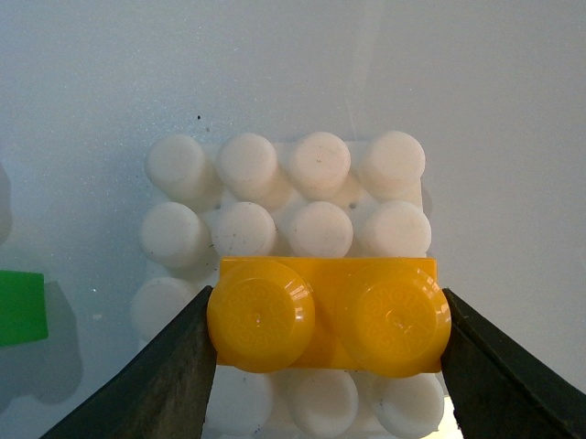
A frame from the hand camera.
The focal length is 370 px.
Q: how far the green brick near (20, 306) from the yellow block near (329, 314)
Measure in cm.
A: Approx. 13.6 cm.
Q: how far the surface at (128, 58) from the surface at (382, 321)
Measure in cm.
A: Approx. 19.8 cm.
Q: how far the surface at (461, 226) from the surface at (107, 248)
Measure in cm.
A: Approx. 16.9 cm.
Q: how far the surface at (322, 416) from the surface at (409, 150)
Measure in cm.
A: Approx. 10.7 cm.
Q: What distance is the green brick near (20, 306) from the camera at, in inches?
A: Approx. 5.9 in.
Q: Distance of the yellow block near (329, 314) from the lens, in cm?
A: Approx. 9.3 cm.
